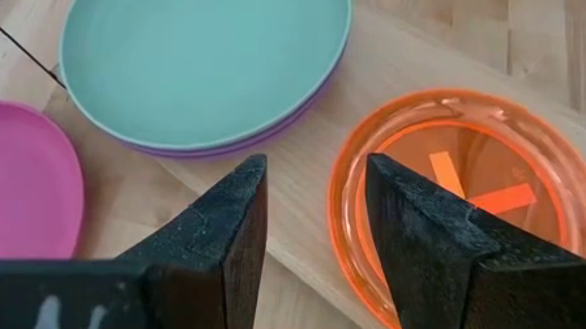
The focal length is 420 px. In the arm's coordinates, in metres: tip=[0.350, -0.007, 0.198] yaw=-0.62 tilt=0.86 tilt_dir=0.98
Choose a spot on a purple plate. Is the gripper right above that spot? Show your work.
Purple plate: pixel (252, 142)
Going straight down, the gripper lands at: (309, 269)
Offset right in the image ≈ -0.031 m
Offset up in the image ≈ 0.065 m
Image right, in the arm's axes = (cos(yaw), sin(yaw)) = (cos(-0.62), sin(-0.62)) = (0.814, -0.581)
Image up, in the arm's axes = (-sin(yaw), cos(yaw)) = (0.581, 0.814)
Move = offset right · image right + offset up · image up = -0.031 · (0.814, -0.581) + 0.065 · (0.581, 0.814) = (0.013, 0.071) m
Goal = tip + move = (0.350, -0.007) + (0.013, 0.071) = (0.363, 0.064) m
Length of the move = √(0.013² + 0.071²) = 0.072 m
Lined up (within 0.02 m)? 0.072 ≥ 0.02, so no
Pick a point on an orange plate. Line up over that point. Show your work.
Orange plate: pixel (473, 179)
Going straight down, the gripper lands at: (309, 269)
Offset right in the image ≈ 0.103 m
Offset up in the image ≈ 0.050 m
Image right, in the arm's axes = (cos(yaw), sin(yaw)) = (cos(-0.62), sin(-0.62)) = (0.814, -0.581)
Image up, in the arm's axes = (-sin(yaw), cos(yaw)) = (0.581, 0.814)
Move = offset right · image right + offset up · image up = 0.103 · (0.814, -0.581) + 0.050 · (0.581, 0.814) = (0.113, -0.019) m
Goal = tip + move = (0.350, -0.007) + (0.113, -0.019) = (0.463, -0.026) m
Length of the move = √(0.113² + (-0.019)²) = 0.115 m
Lined up to begin with (within 0.02 m)? 0.115 ≥ 0.02, so no
